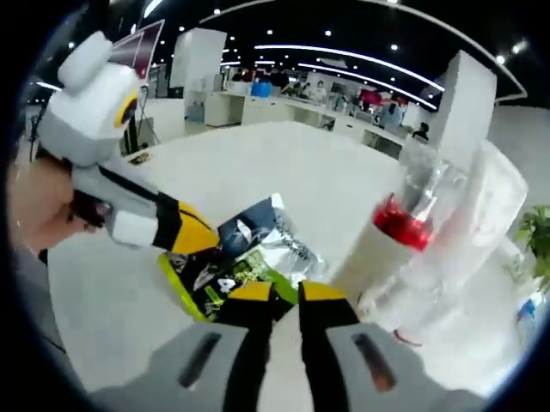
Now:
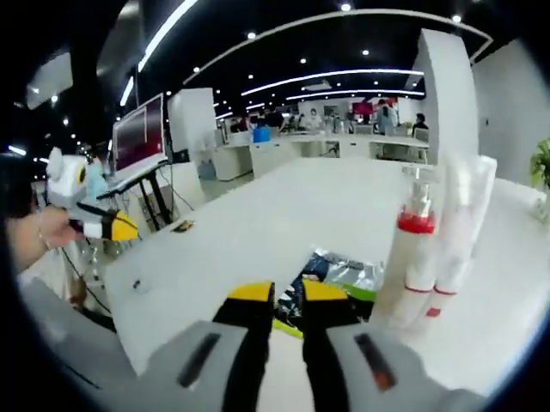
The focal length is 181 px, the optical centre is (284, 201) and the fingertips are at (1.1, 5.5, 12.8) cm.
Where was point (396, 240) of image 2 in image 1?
[366, 240]
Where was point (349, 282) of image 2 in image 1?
[285, 272]
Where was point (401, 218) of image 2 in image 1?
[383, 209]
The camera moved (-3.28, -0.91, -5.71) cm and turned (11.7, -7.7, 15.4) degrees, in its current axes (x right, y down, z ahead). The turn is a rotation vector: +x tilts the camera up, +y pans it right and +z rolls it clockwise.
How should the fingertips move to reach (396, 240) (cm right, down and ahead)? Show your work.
Match in image 1: (366, 240)
Lens distortion: too large to triangulate
Estimated depth ≈ 14.0 cm
Right of the camera ≈ 10.2 cm
Down from the camera ≈ 3.6 cm
Offset = (right, down, depth) − fingertips = (10.2, 3.6, 14.0) − (1.1, 5.5, 12.8) = (9.1, -1.9, 1.2) cm
Between the fingers? no
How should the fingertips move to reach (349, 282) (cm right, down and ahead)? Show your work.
Match in image 1: (285, 272)
Lens distortion: too large to triangulate
Estimated depth ≈ 22.1 cm
Right of the camera ≈ 8.9 cm
Down from the camera ≈ 11.3 cm
Offset = (right, down, depth) − fingertips = (8.9, 11.3, 22.1) − (1.1, 5.5, 12.8) = (7.8, 5.8, 9.3) cm
Between the fingers? no
